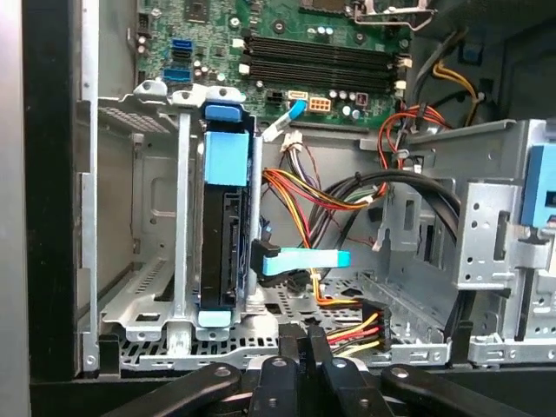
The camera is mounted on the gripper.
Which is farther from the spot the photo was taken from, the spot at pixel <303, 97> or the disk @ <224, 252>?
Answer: the spot at pixel <303, 97>
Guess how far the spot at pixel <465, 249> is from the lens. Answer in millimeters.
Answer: 194 mm
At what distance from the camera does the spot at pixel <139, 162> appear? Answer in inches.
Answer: 12.5 in
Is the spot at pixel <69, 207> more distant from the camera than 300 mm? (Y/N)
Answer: N
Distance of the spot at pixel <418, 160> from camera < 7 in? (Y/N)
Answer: N
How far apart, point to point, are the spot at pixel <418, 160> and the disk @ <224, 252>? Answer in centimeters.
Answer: 20.4 cm
